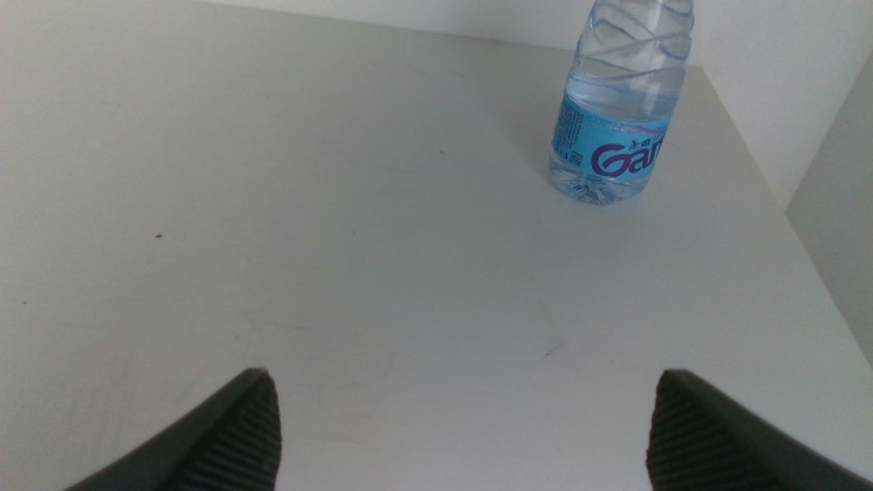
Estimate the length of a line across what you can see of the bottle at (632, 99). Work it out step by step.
Physical size ≈ 6.2 cm
Edges: (568, 80), (671, 111)
Size in the image = sqrt((671 - 568)^2 + (111 - 80)^2) = 108 px
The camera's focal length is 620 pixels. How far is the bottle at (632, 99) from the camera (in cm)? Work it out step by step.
Distance = focal length * physical size / size in the image = 620 * 6.2 / 108 = 35.6 cm
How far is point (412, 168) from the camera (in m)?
0.411
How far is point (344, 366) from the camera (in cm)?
28.0
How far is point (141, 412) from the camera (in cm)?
25.2
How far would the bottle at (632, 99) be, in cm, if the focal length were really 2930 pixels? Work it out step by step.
Distance = focal length * physical size / size in the image = 2930 * 6.2 / 108 = 168.2 cm
